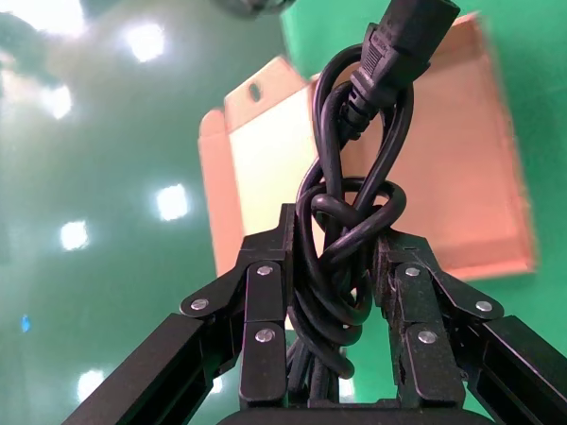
- What's the camera's distance to the box located at (465, 173) in inches? Answer in JSON.
- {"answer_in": 16.0}
- Can you tell me whether point (512, 148) or point (138, 141) is closer to the camera? Answer in JSON.
- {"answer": "point (512, 148)"}
- Check if point (558, 168) is closer to camera than point (47, 247). Answer in JSON.
- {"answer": true}
- How far from the camera would you say point (37, 256) is in inches? Answer in JSON.
- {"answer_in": 34.1}
- Point (283, 79): less than 40 inches from camera? Answer in JSON.
- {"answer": true}
- Say the depth of point (63, 360). Use inches. Answer in JSON.
- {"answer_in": 32.5}
- How far is the box located at (465, 173) from point (37, 256) in inches? Answer in JSON.
- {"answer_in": 32.9}
